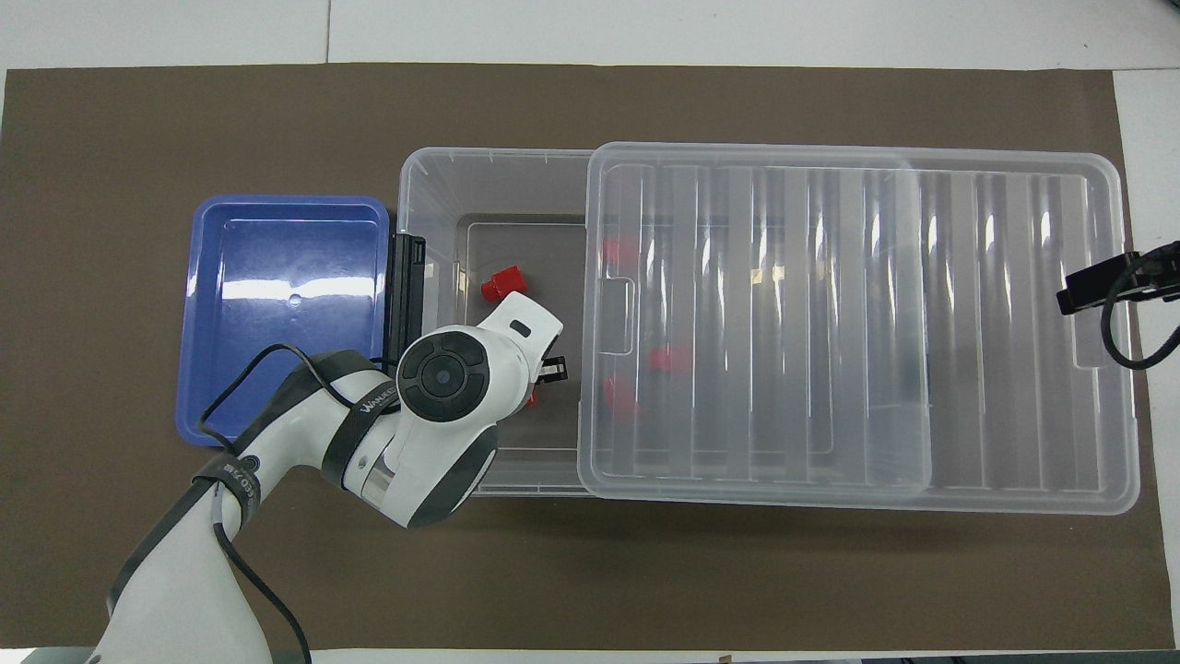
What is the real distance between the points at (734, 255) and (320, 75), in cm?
64.2
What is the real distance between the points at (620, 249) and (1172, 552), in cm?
82.2
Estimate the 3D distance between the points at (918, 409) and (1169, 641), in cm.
52.4
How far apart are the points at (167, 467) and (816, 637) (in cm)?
87.9
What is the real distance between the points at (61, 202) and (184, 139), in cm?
19.1
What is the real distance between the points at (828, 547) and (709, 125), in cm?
59.1
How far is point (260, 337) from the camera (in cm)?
85.1
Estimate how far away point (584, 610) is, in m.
0.815
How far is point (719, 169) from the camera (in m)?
0.703
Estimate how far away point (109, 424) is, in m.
0.843
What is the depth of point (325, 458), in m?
0.500
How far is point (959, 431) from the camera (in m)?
0.666
